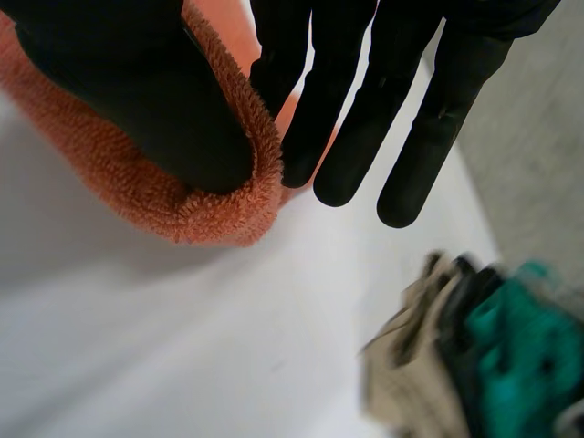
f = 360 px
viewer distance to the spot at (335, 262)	12 inches
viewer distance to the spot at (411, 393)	11 inches
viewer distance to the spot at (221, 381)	8 inches
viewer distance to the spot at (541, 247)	25 inches
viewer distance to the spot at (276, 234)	10 inches
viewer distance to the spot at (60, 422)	6 inches
